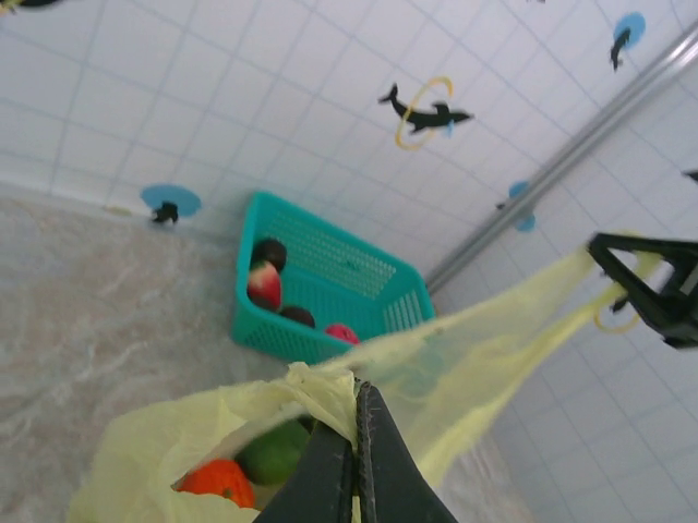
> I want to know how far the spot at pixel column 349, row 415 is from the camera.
8 centimeters
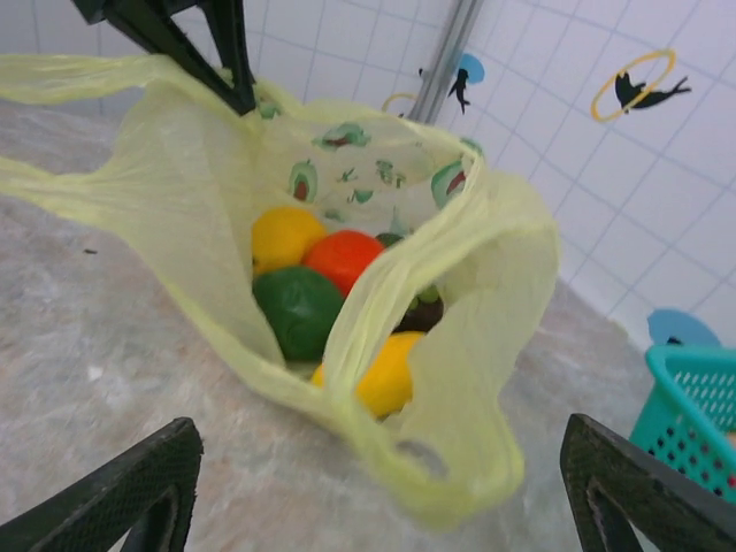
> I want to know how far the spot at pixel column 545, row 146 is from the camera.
66 centimeters
